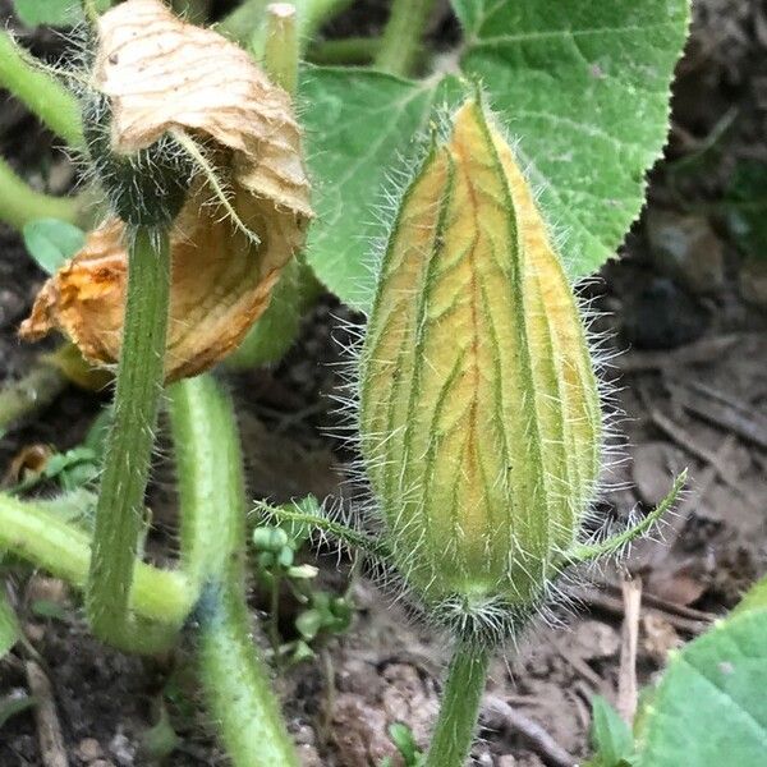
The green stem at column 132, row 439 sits 22.1cm from the camera.
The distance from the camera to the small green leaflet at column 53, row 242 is 28.3cm.
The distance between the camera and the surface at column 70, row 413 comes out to 31.1cm.
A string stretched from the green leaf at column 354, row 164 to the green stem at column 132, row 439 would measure 8.6cm.
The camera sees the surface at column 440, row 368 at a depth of 21.0cm.
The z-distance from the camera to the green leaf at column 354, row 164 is 29.2cm.
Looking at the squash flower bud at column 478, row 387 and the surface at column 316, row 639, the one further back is the surface at column 316, row 639.
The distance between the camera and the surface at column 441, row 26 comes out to 37.2cm.
